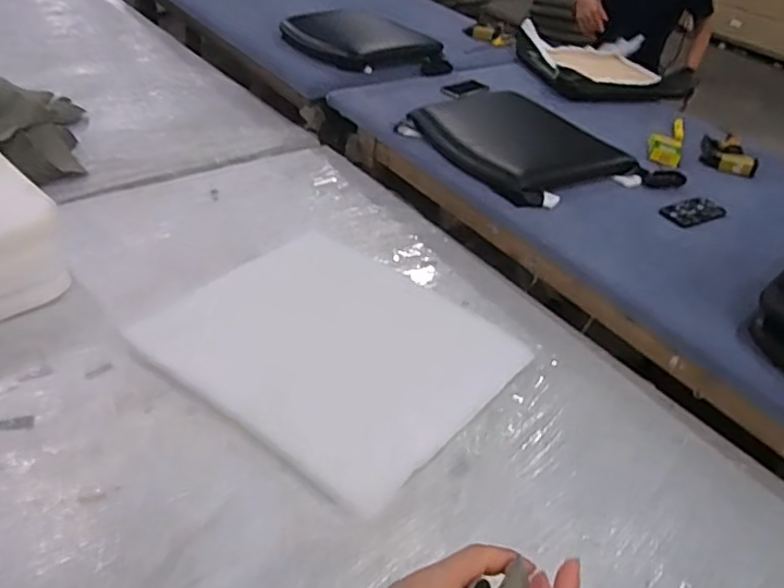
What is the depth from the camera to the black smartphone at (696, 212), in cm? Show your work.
Edges: (658, 210), (726, 214)
Real span across the view ≈ 16.1 cm
Apparent span = sqrt((726 - 658)^2 + (214 - 210)^2) = 68 px
Focal length ≈ 630 px
Depth = focal length * real span / apparent span = 630 * 16.1 / 68 = 149.2 cm
